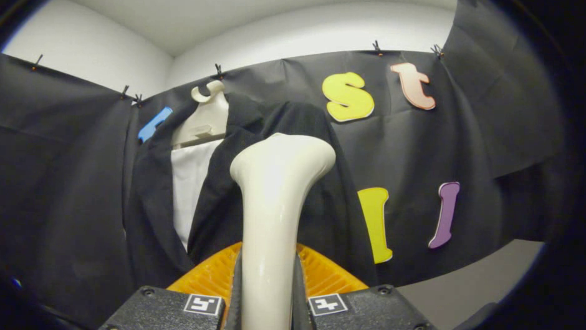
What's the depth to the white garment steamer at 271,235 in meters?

0.115 meters

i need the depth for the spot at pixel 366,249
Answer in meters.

0.214 meters

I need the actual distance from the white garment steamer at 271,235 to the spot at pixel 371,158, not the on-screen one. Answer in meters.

0.645 meters

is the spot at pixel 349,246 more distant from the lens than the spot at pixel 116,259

no

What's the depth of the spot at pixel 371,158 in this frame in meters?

0.684 meters

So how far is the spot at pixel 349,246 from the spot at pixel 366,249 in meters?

0.022 meters

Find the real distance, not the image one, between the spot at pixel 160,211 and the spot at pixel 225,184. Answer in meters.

0.128 meters

